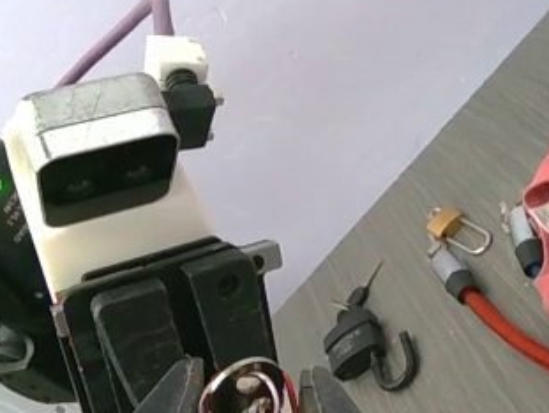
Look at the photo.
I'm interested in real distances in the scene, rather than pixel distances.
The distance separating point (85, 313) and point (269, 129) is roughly 63 centimeters.
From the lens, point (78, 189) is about 21 centimeters away.
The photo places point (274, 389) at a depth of 12 centimeters.
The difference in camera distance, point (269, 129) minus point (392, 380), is 24 centimeters.
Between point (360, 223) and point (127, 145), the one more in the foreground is point (127, 145).
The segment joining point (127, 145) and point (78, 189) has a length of 2 centimeters.
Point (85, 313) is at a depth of 21 centimeters.
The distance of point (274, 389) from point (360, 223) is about 70 centimeters.
